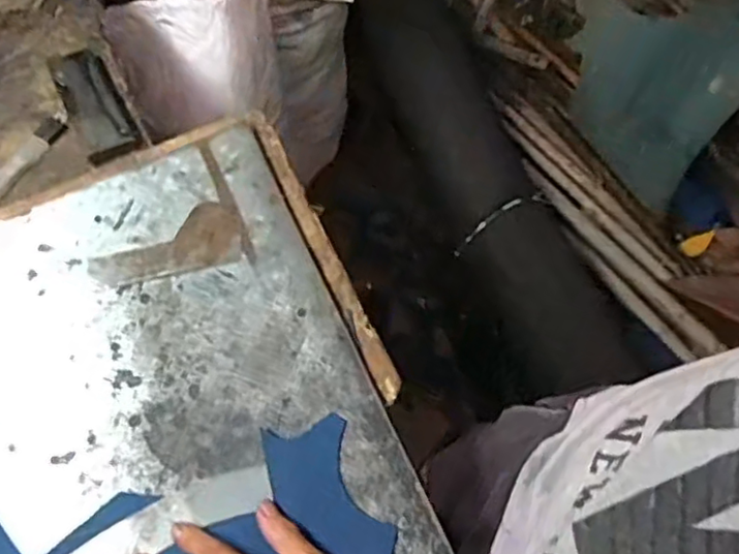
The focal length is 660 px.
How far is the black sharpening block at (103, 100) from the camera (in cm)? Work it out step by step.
Endpoints: (67, 54), (119, 157)
True size ≈ 12.1 cm
Size in pixels = √((119 - 67)² + (157 - 54)²) = 115 px
Depth = focal length · true size / size in pixels = 660 · 12.1 / 115 = 69.4 cm
